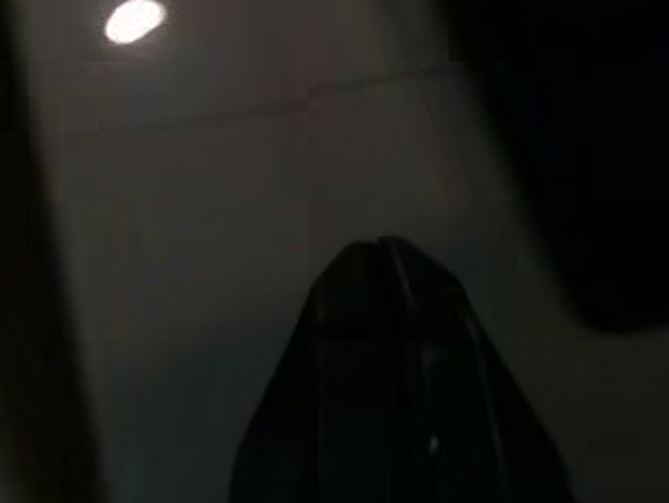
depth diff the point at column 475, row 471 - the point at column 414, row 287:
-20 millimeters.
